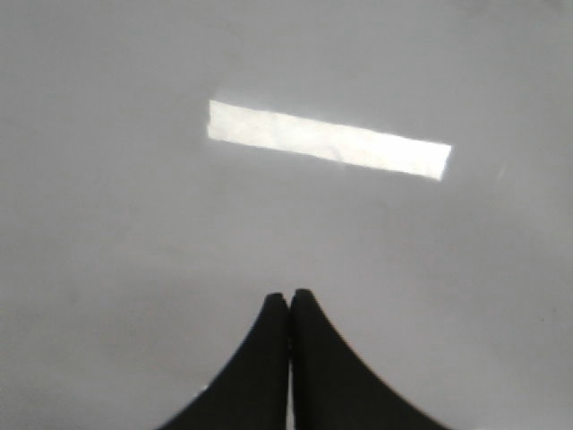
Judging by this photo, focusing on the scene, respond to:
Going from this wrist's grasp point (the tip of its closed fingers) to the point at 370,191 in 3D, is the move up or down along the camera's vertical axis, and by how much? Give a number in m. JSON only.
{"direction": "up", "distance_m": 0.039}

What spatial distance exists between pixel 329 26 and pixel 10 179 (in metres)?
0.176

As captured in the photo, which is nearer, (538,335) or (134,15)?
(538,335)

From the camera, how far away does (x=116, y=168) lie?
0.684 ft

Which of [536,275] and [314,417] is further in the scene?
[536,275]

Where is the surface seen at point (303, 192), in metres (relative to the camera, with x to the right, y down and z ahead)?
(0.006, -0.006, 0.209)

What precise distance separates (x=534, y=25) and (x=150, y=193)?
0.224 meters

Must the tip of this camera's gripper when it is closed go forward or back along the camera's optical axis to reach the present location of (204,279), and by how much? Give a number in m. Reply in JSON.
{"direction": "forward", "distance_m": 0.077}

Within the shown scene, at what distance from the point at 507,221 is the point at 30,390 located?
22.1 centimetres

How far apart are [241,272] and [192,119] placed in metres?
0.081

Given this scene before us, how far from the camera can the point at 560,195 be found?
0.701 feet

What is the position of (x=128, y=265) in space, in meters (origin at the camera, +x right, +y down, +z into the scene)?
(-0.072, 0.027, 0.195)

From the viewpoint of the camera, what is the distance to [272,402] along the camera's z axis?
68 mm

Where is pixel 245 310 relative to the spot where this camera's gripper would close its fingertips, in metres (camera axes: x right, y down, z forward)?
(-0.020, 0.014, 0.073)

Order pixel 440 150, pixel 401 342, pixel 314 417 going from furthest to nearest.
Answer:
pixel 440 150
pixel 401 342
pixel 314 417

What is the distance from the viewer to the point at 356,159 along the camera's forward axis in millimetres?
216

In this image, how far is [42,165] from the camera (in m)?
0.207

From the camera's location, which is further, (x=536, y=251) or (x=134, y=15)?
(x=134, y=15)

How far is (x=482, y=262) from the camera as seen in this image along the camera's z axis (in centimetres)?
20.3

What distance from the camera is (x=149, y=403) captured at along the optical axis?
0.589 feet

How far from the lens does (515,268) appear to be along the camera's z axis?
20.4 cm

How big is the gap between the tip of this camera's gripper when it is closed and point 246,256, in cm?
8.4

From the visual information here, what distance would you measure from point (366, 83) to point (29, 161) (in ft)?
0.555

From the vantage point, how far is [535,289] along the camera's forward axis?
0.660ft

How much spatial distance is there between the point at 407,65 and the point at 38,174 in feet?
0.627

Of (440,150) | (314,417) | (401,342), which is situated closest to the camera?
(314,417)

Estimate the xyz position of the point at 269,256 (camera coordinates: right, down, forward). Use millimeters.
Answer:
(-10, 23, 199)
